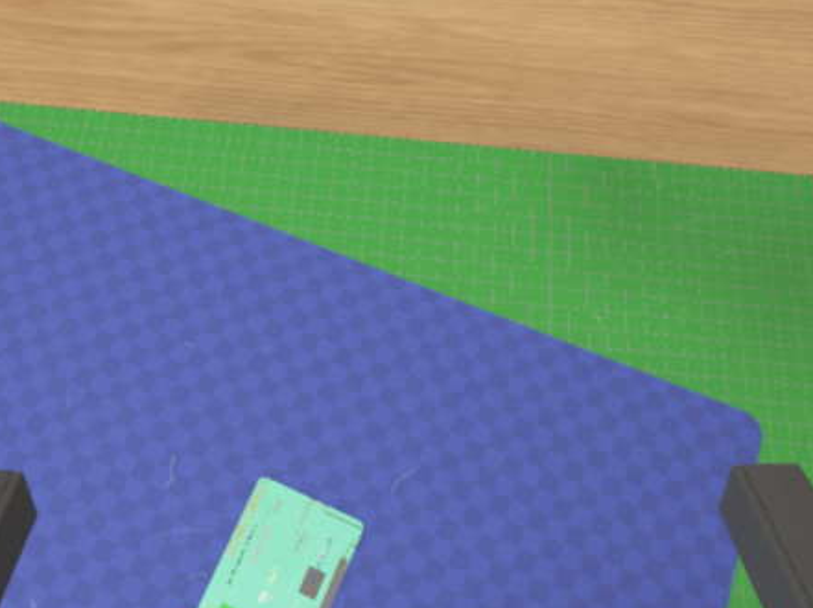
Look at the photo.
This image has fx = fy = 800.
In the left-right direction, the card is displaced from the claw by 47 millimeters to the left.
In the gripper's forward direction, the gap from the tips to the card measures 138 millimeters.
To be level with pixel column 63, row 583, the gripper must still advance 138 millimeters.
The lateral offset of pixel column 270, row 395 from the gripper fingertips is 52 millimeters to the left.
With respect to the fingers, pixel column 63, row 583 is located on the left.
